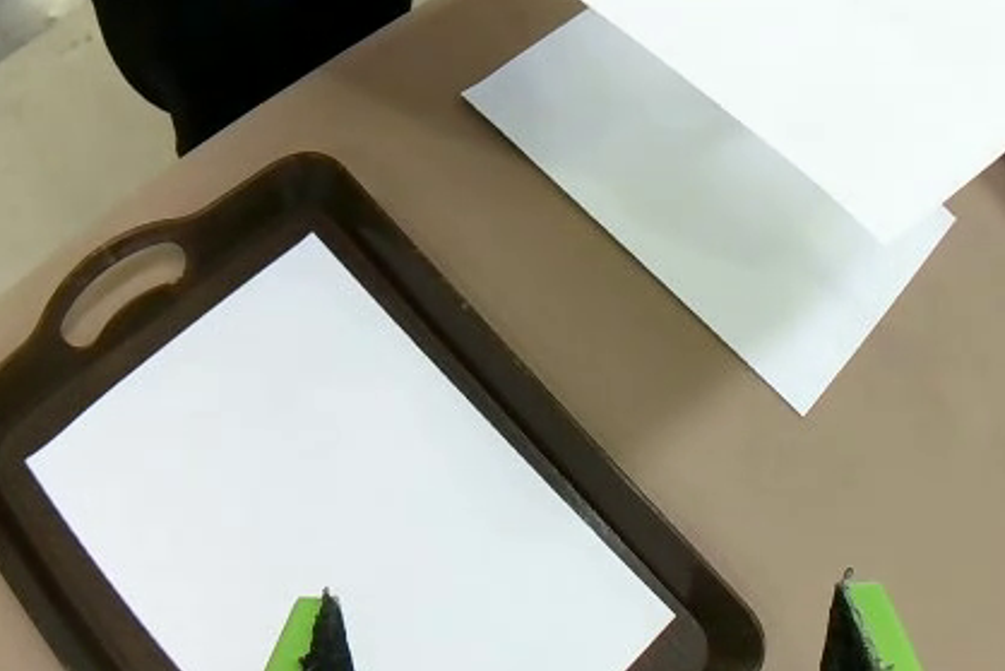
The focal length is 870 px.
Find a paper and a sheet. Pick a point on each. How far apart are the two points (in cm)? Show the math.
Paper: at (292, 453), depth: about 44.1 cm
Sheet: at (708, 208), depth: about 55.0 cm
Offset across the image: about 27.7 cm
Depth offset = 55.0 - 44.1 = 10.9 cm
Distance = sqrt(offset across the image^2 + depth offset^2) = sqrt(27.7^2 + 10.9^2) = 29.8 cm
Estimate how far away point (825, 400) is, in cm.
51.9
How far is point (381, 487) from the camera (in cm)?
44.5
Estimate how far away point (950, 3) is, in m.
0.375
